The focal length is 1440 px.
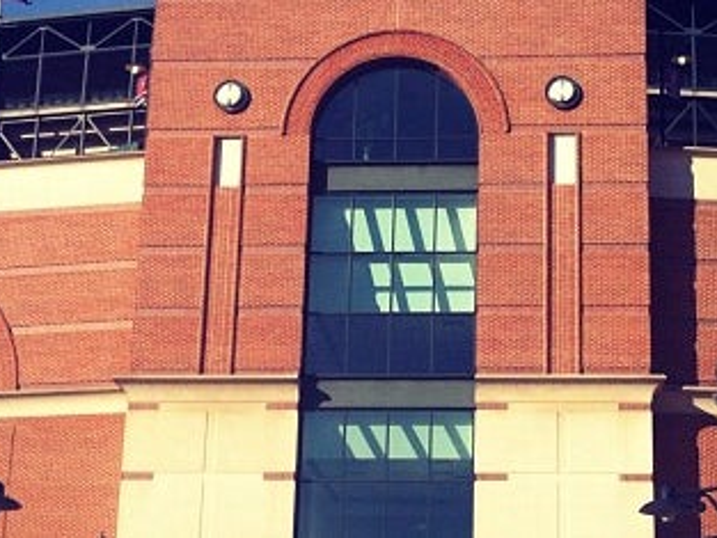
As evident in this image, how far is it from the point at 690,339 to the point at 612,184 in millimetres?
3388

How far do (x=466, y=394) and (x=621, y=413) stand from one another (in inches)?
113

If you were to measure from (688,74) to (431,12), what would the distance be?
10754mm

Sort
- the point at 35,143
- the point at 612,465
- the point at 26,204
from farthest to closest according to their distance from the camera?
1. the point at 35,143
2. the point at 26,204
3. the point at 612,465

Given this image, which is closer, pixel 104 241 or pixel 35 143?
pixel 104 241

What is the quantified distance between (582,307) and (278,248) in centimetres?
592

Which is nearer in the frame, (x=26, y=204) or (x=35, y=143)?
(x=26, y=204)

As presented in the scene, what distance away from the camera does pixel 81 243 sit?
29.9 meters

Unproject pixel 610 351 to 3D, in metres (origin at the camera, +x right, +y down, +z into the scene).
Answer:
(4.65, 1.52, 26.51)

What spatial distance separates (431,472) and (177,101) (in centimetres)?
901

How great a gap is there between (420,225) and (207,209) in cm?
417

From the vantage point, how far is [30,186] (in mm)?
30679

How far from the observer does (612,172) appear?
90.5ft

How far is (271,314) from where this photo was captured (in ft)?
89.7

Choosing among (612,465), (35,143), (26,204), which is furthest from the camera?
(35,143)

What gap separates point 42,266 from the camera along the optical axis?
3007cm

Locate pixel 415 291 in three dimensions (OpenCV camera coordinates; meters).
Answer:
(1.10, 0.44, 27.52)

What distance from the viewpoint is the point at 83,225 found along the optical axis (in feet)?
98.6

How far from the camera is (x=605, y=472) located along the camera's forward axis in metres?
25.9

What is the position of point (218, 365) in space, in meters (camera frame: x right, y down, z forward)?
(-2.63, 1.81, 27.14)

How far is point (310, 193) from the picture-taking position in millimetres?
28170

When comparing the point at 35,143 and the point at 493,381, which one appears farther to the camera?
the point at 35,143

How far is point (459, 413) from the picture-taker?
26.7m
